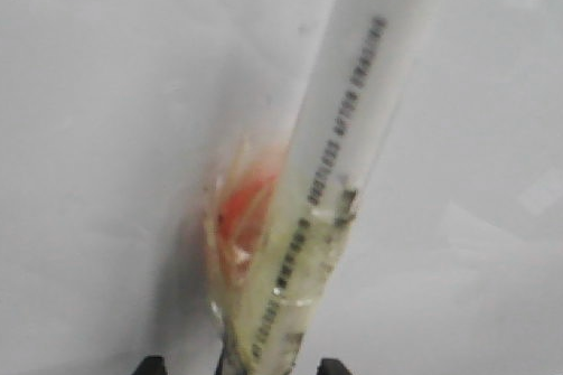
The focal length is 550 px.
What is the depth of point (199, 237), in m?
0.113
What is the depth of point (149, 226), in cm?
10.5
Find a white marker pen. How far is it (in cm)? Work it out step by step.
Pixel: (278, 228)
Opposite edges: (215, 205), (340, 252)
Apparent size = sqrt((340 - 215)^2 + (252 - 205)^2) = 134 px
Real size ≈ 2.6 cm
Depth = focal length * real size / apparent size = 550 * 2.6 / 134 = 10.7 cm
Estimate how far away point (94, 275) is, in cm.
10.6
